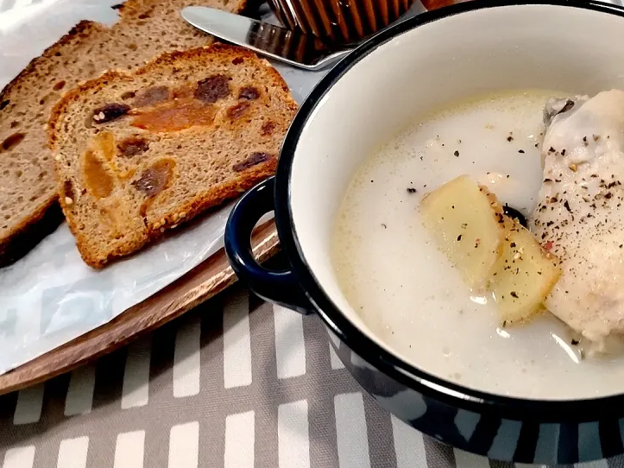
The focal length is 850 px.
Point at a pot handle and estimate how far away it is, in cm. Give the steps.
Position in the image: (245, 258)
Opposite edges: (240, 198), (281, 305)
Size in pixels = sqrt((281 - 240)**2 + (305 - 198)**2) = 115 px
Physical size ~ 3.3 cm
Distance from the camera = focal length * physical size / size in pixels = 850 * 3.3 / 115 = 24.4 cm
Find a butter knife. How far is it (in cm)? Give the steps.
Position in the image: (274, 36)
Opposite edges: (185, 21), (421, 12)
Size in pixels = sqrt((421 - 185)**2 + (21 - 12)**2) = 236 px
Physical size ~ 11.4 cm
Distance from the camera = focal length * physical size / size in pixels = 850 * 11.4 / 236 = 41.1 cm
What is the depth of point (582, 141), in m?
0.285
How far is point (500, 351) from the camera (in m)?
0.251
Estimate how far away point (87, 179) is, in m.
0.368
